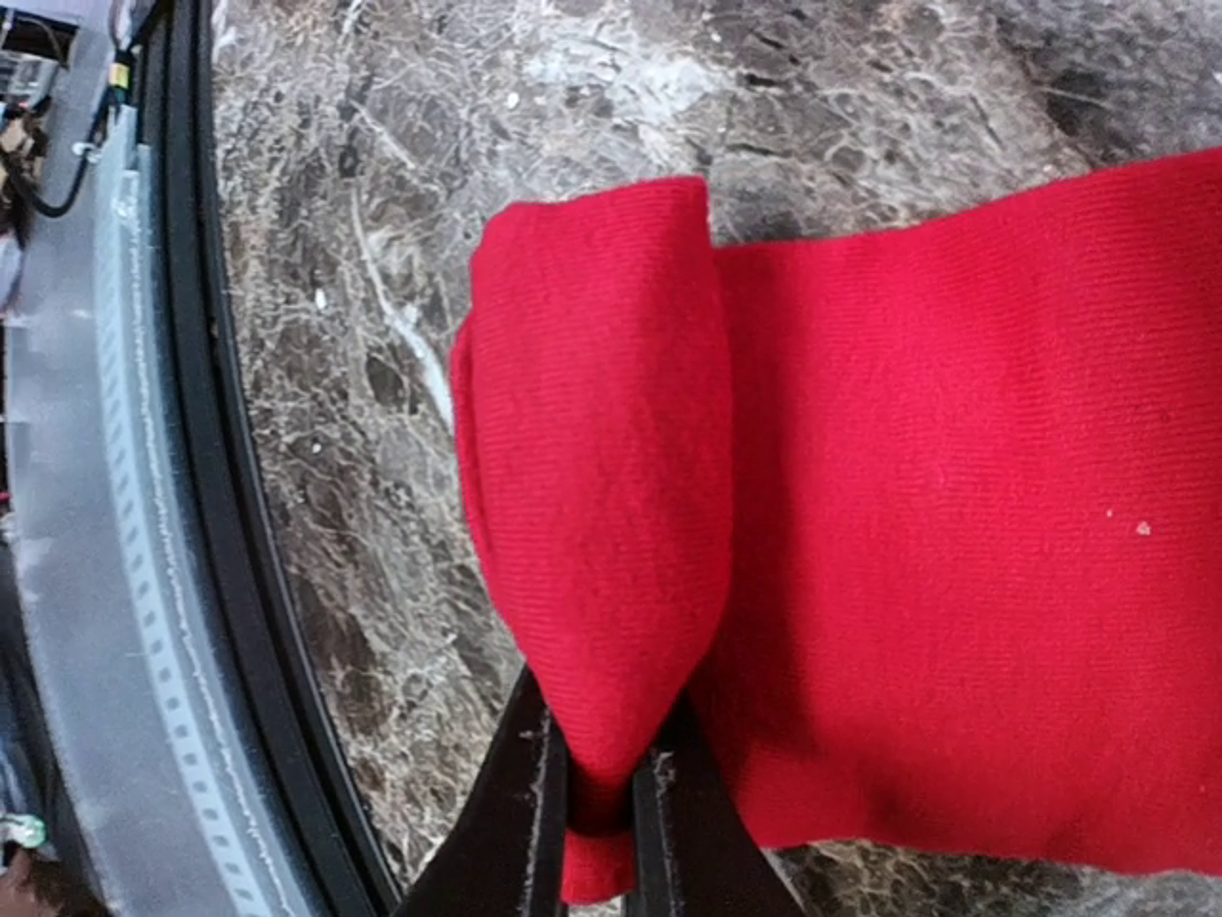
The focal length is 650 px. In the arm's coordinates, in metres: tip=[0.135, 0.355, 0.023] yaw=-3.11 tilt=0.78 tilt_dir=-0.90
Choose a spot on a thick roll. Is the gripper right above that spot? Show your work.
Thick roll: pixel (604, 440)
Going straight down, the gripper lands at: (655, 660)
Error right in the picture ~ 0.008 m, after correcting for the viewing angle (in raw pixels, the point is left of the landing spot)
Error up in the picture ~ 0.032 m
Picture right, in the arm's axes = (cos(yaw), sin(yaw)) = (cos(-3.11), sin(-3.11)) = (-1.000, -0.032)
Picture up, in the arm's axes = (-sin(yaw), cos(yaw)) = (0.032, -1.000)
Move = error right * picture right + error up * picture up = 0.008 * (-1.000, -0.032) + 0.032 * (0.032, -1.000) = (-0.007, -0.032) m
New position = tip + move = (0.135, 0.355) + (-0.007, -0.032) = (0.128, 0.323) m
Distance to move = sqrt((-0.007)**2 + (-0.032)**2) = 0.033 m
Lined up (within 0.02 m)? 0.033 >= 0.02, so no
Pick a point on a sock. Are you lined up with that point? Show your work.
Sock: pixel (955, 516)
Going straight down, the gripper lands at: (655, 660)
Error right in the picture ~ 0.042 m
Error up in the picture ~ 0.024 m
Picture right, in the arm's axes = (cos(yaw), sin(yaw)) = (cos(-3.11), sin(-3.11)) = (-1.000, -0.032)
Picture up, in the arm's axes = (-sin(yaw), cos(yaw)) = (0.032, -1.000)
Move = error right * picture right + error up * picture up = 0.042 * (-1.000, -0.032) + 0.024 * (0.032, -1.000) = (-0.041, -0.025) m
New position = tip + move = (0.135, 0.355) + (-0.041, -0.025) = (0.094, 0.330) m
Distance to move = sqrt((-0.041)**2 + (-0.025)**2) = 0.048 m
Lined up (within 0.02 m)? 0.048 >= 0.02, so no
